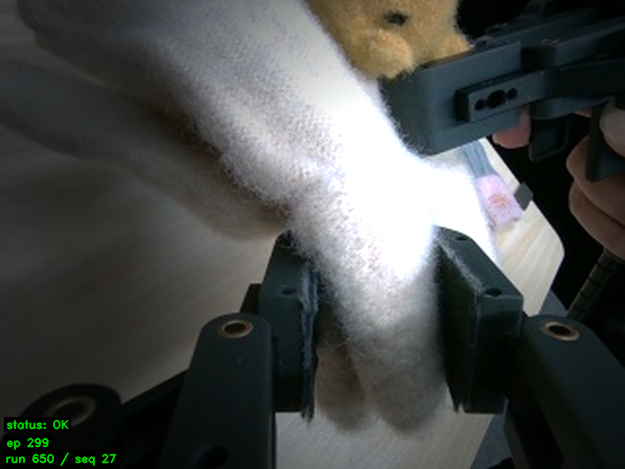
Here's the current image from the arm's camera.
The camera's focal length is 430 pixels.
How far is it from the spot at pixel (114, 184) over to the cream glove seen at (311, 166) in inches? 6.8 in
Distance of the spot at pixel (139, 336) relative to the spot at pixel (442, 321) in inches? 6.1 in
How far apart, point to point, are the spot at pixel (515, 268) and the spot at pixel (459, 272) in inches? 14.4 in
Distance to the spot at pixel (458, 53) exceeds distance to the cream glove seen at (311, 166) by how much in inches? 1.4 in
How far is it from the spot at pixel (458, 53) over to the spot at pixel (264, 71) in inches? 2.5 in
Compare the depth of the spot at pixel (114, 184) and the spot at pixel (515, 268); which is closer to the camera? The spot at pixel (114, 184)
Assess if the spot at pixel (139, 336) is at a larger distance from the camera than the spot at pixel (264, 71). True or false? True
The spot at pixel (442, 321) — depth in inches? 3.3 in
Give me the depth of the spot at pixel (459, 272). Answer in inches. 3.0 in
